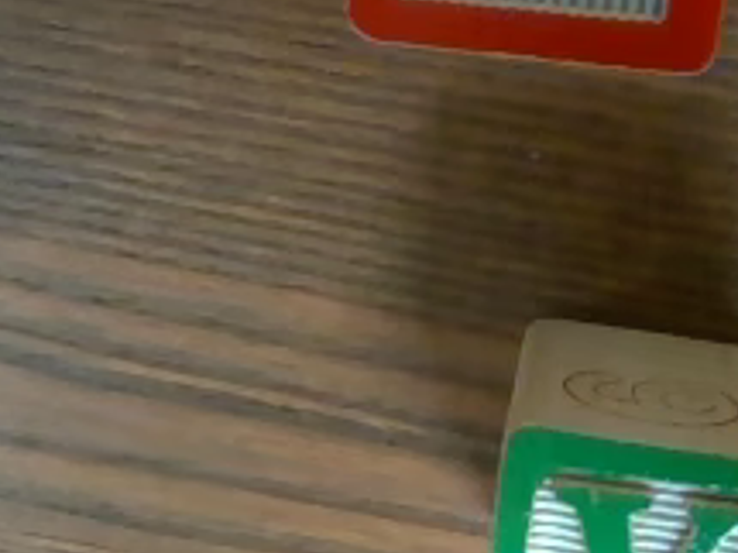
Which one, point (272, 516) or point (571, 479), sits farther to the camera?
point (272, 516)

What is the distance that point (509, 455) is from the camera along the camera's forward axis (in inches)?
4.01

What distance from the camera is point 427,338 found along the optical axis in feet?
0.436

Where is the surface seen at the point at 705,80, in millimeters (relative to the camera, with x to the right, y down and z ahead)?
(36, -21, 118)

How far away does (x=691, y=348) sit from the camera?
12.3 cm

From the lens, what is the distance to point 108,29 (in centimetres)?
12.9

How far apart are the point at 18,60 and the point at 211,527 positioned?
0.062m

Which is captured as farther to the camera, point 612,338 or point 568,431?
point 612,338

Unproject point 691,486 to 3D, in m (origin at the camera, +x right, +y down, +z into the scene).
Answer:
(0.030, 0.019, 0.099)

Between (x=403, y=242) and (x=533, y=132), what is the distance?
2.0 cm

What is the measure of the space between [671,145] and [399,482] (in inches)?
2.09

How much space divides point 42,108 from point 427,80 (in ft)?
0.146

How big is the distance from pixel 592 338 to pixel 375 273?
2.6cm

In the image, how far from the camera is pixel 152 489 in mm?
147

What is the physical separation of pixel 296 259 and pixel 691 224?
0.046m

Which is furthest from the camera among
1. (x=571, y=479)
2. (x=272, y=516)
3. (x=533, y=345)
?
(x=272, y=516)

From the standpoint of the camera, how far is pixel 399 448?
5.43 inches

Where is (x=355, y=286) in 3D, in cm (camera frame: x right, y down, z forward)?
(-0.1, 0.1, 13.3)

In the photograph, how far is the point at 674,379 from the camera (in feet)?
0.375

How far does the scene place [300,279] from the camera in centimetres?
13.4

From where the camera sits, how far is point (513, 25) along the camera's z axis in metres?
0.090

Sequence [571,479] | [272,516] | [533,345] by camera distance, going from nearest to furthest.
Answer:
[571,479], [533,345], [272,516]

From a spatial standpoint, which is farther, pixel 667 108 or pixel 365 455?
pixel 365 455
